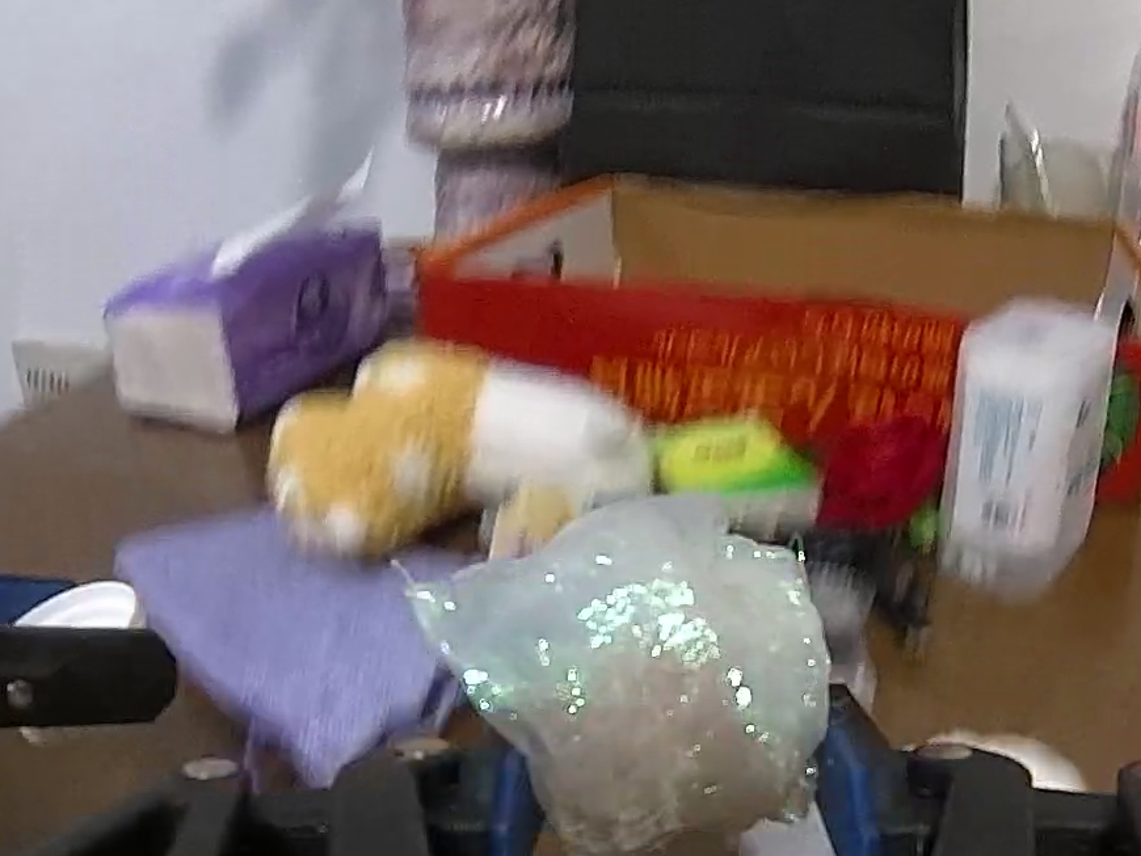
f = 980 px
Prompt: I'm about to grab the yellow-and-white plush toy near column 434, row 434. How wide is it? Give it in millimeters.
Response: 65 millimeters

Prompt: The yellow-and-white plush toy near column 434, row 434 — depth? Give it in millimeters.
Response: 332 millimeters

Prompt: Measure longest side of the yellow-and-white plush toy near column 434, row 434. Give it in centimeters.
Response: 12.5 centimeters

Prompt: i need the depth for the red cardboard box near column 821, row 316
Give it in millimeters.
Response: 370 millimeters

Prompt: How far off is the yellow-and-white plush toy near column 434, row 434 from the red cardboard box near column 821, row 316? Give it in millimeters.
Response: 152 millimeters

